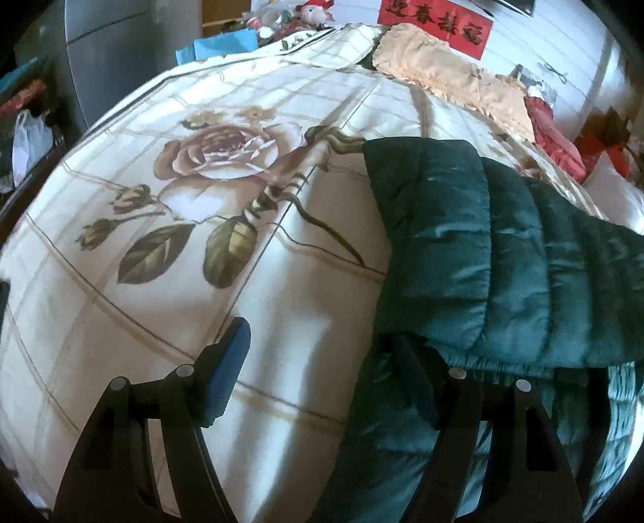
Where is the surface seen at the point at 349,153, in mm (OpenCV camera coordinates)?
(32, -111, 234)

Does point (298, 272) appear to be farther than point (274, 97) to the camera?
No

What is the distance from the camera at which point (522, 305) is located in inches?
4.05

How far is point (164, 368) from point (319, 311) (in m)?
0.098

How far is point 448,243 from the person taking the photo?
12.2 centimetres

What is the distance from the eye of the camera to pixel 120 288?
134 millimetres

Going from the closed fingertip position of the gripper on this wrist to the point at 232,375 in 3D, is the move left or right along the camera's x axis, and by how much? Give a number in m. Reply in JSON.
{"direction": "left", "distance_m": 0.034}

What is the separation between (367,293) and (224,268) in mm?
92

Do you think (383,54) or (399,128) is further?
(383,54)

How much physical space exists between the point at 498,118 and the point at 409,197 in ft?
2.797

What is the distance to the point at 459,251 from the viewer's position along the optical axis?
11.9 centimetres

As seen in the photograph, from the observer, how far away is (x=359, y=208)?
0.193 meters

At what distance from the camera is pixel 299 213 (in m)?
0.178

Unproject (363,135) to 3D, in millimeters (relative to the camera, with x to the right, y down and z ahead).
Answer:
(53, -150, 260)

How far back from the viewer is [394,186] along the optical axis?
161 millimetres

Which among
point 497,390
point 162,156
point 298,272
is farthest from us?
point 162,156

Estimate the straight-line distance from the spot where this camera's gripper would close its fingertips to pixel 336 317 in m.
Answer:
0.016

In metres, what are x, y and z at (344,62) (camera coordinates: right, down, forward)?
(0.082, -0.630, 0.587)

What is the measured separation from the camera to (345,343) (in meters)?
0.134

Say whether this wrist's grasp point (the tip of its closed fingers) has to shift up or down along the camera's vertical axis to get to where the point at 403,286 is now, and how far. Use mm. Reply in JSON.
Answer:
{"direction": "up", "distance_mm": 23}

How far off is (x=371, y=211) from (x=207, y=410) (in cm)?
17.5

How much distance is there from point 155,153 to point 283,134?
152mm

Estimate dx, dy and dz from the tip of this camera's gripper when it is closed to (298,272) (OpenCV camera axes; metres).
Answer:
(-0.012, -0.029, 0.024)

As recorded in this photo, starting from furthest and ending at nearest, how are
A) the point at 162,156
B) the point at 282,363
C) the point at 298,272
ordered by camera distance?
the point at 162,156, the point at 298,272, the point at 282,363

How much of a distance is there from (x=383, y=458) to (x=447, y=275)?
3.65 inches

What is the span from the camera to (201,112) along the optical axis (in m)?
0.278

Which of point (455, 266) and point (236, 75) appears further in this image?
point (236, 75)
